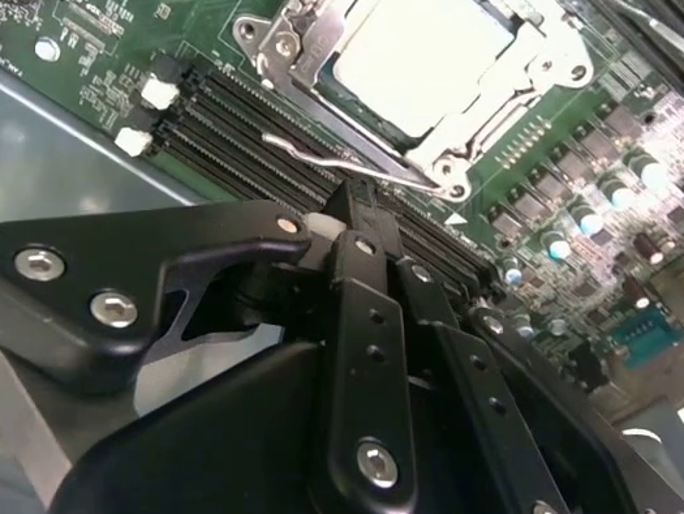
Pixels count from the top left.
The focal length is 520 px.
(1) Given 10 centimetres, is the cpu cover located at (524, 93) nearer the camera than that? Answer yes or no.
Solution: No
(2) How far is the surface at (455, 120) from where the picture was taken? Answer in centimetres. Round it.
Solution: 17 centimetres
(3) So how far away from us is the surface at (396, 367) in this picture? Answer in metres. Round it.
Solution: 0.08 metres
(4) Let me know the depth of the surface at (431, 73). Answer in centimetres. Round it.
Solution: 16 centimetres
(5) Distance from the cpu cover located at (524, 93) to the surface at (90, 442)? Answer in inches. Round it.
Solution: 6 inches
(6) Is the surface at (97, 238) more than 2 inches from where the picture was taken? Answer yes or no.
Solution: Yes
